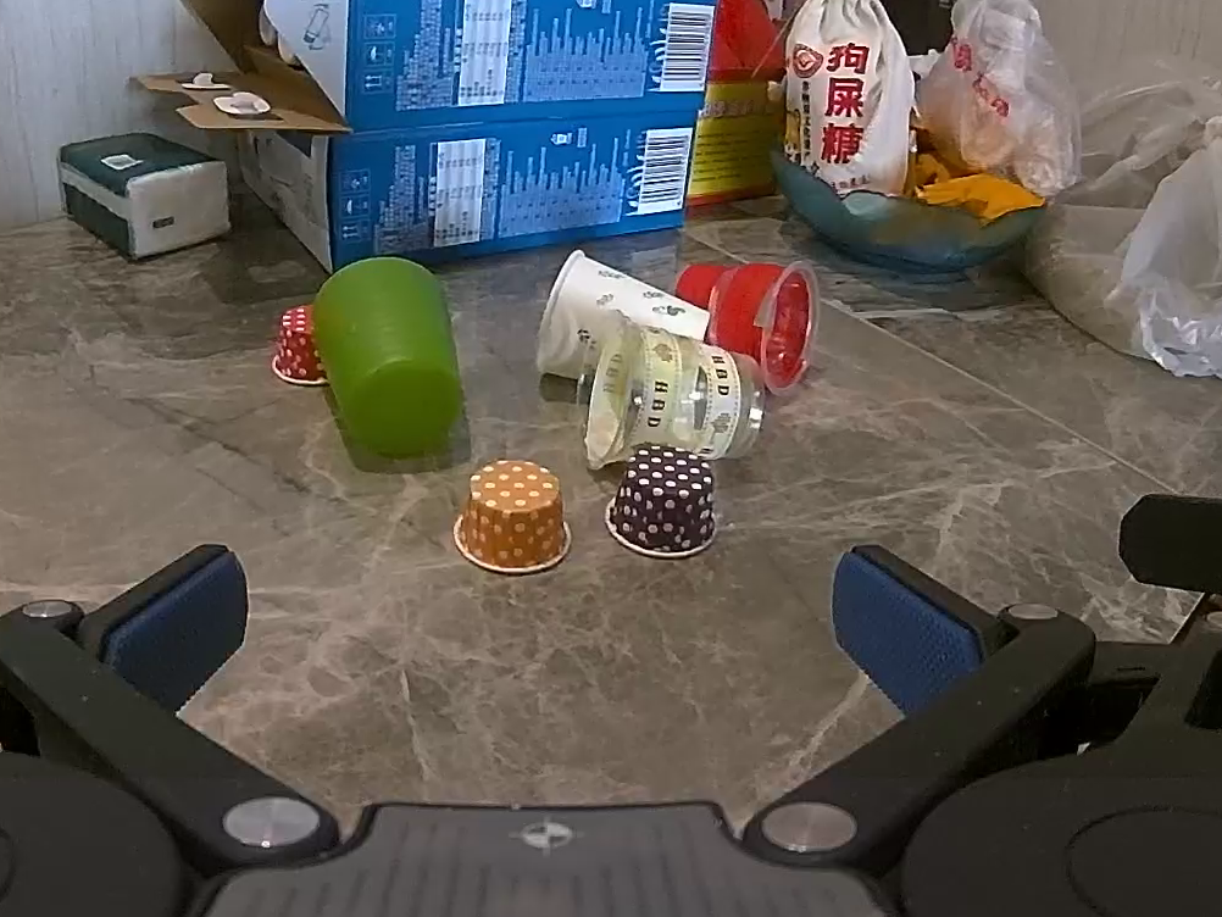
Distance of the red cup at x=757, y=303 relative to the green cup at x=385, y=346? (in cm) 19.7
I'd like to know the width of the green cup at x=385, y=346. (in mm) 62
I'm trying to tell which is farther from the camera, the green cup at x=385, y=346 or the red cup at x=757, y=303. red cup
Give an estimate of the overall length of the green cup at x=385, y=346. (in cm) 10.1
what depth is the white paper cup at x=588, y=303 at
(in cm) 46.5
